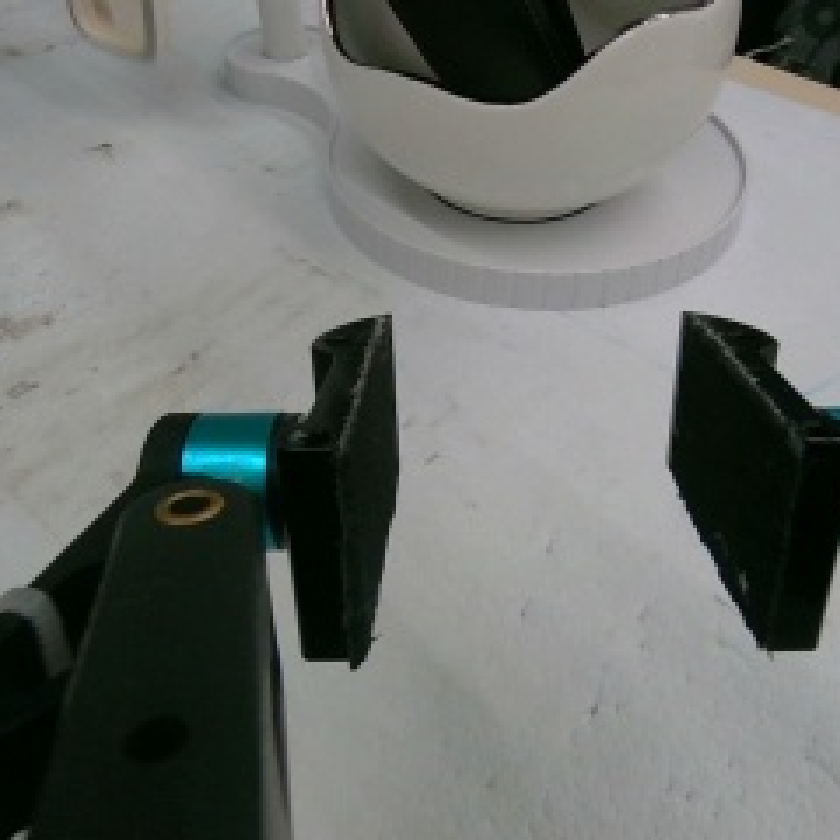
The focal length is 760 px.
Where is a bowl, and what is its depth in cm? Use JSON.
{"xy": [523, 162], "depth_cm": 22.9}
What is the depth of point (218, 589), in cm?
6.3
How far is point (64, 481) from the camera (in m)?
0.21
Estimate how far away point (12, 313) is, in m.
0.25
